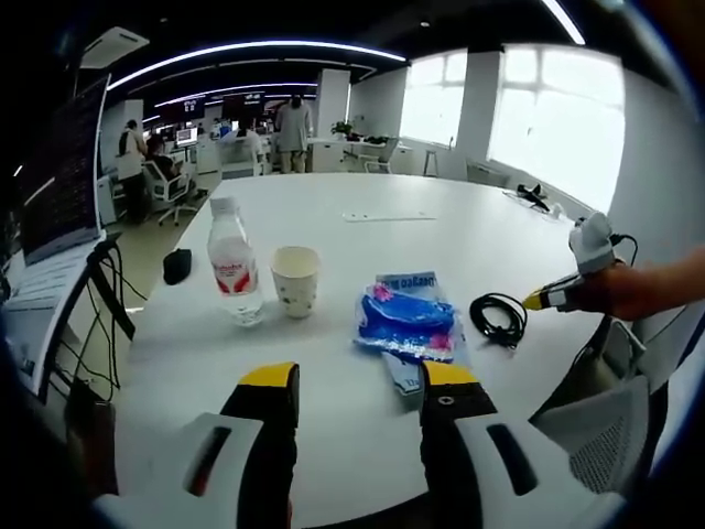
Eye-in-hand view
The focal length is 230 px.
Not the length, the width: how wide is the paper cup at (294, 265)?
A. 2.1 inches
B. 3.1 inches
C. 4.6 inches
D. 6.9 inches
A. 2.1 inches
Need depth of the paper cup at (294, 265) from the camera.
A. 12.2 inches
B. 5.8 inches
A. 12.2 inches
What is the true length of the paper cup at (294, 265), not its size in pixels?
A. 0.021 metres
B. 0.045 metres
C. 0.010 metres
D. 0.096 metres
D. 0.096 metres
